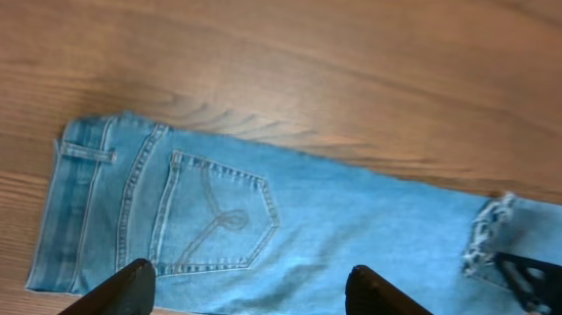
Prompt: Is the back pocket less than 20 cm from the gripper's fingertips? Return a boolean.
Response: False

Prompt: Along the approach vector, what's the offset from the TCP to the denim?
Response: Around 29 cm.

